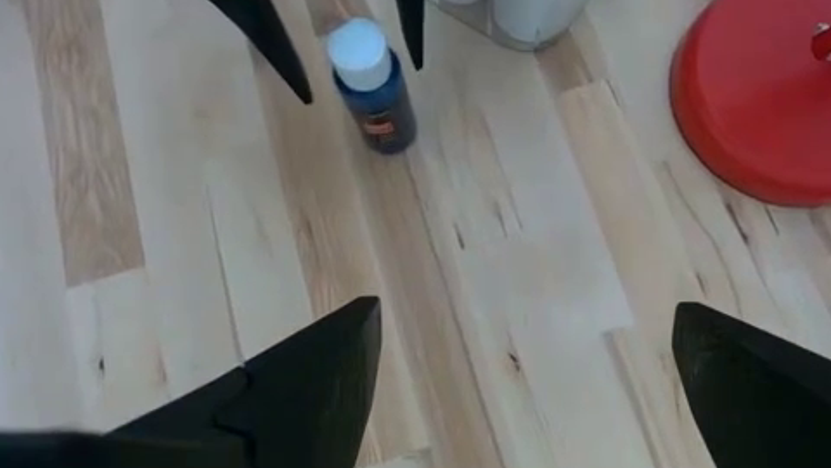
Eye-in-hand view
Tell me how wide the white cap is.
2.6 cm.
How far away does the white cap sit from the point where this was shot?
25.2 cm.
